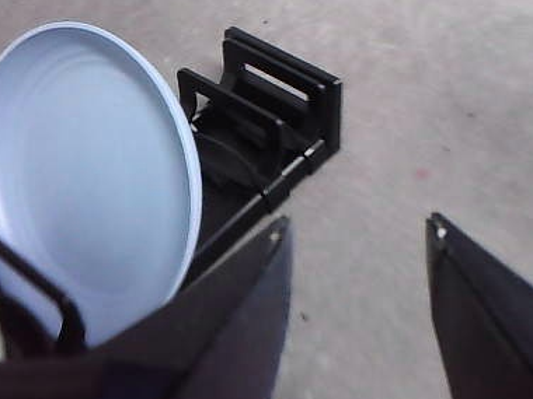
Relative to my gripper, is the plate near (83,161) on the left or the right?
left
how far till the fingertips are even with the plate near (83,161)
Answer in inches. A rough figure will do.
10
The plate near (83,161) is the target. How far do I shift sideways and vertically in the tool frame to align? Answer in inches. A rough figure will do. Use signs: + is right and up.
[-7, -4]
